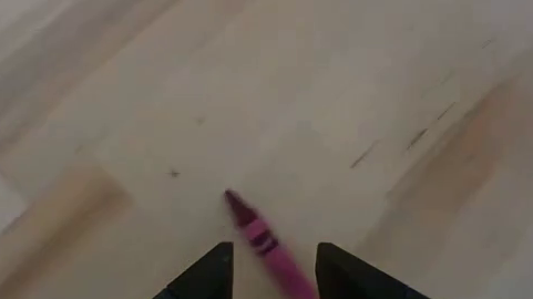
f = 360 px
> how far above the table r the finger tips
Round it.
approximately 2cm
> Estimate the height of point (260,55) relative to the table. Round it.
approximately 0cm
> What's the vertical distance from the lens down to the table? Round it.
approximately 13cm
